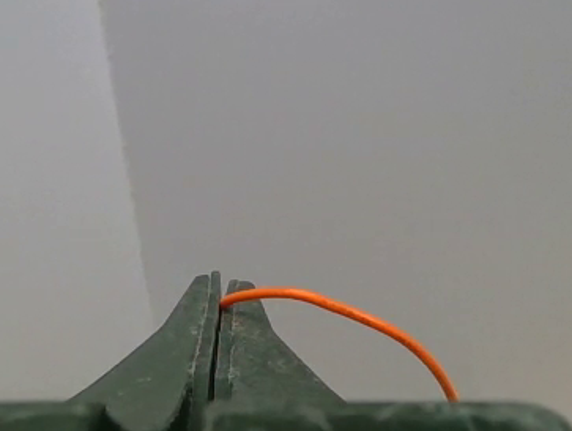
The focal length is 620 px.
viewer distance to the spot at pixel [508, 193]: 56.5cm
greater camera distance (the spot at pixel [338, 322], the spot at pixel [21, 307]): the spot at pixel [338, 322]
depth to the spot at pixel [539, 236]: 57.5cm
